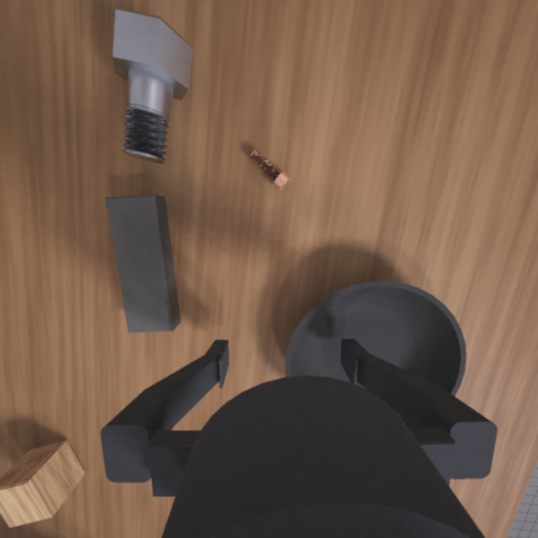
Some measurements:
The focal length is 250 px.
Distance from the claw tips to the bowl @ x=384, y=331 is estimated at 6 centimeters.
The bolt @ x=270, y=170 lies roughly 10 centimeters from the fingertips.
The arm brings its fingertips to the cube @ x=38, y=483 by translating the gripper 15 centimeters left, 9 centimeters down and 0 centimeters back.
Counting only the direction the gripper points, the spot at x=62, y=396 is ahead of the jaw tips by 2 centimeters.
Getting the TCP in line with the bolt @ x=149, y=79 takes 6 centimeters left and 14 centimeters up.
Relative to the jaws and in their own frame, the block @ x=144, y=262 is 8 centimeters left, 5 centimeters up and 0 centimeters forward.
